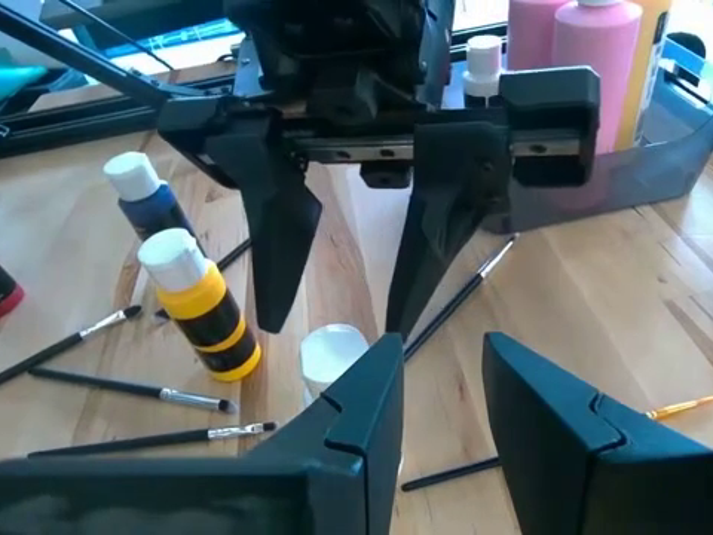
### Which one is less deep in the scene, pixel (253, 201) or pixel (450, 418)?
pixel (253, 201)

### Guess how far pixel (193, 125) is from the lens.
20.8 centimeters

### What is the depth value of pixel (678, 115)?
38.0 centimeters

### Give the depth of pixel (140, 205) relative to the camera.
32.8 centimeters

### How far off is pixel (193, 125) from pixel (140, 205)?
14.2 centimeters

### Give an estimate of the distance between pixel (253, 201) and pixel (248, 165).
1.4 centimeters

### How far does pixel (290, 193) lie from the point of view of this shot?
21.1 centimeters

### How much distance separates the camera from pixel (248, 165)?
20.0 centimeters

